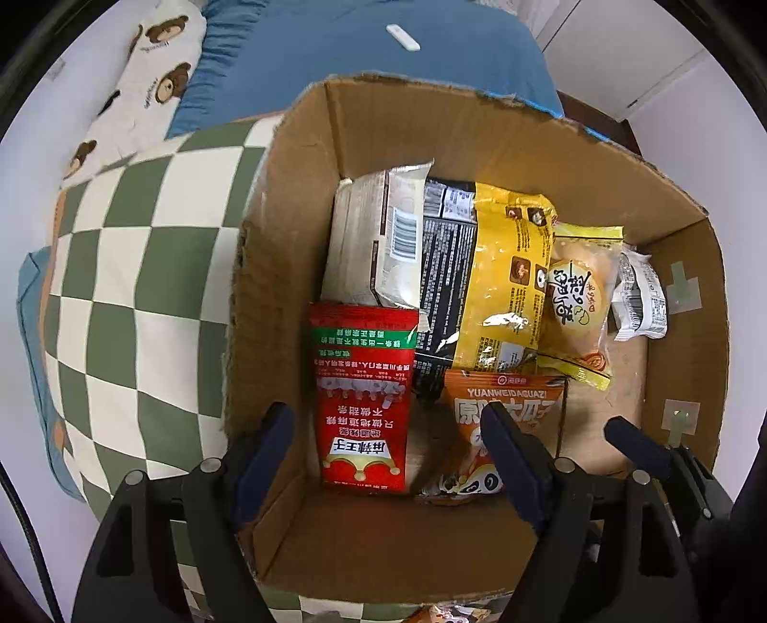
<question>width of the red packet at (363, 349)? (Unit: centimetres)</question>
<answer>5.4 cm</answer>
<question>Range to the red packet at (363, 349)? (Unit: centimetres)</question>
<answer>16.0 cm</answer>
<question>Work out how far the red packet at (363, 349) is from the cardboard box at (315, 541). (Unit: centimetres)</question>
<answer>11.5 cm</answer>
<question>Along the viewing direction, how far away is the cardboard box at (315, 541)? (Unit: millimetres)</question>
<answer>128 mm</answer>
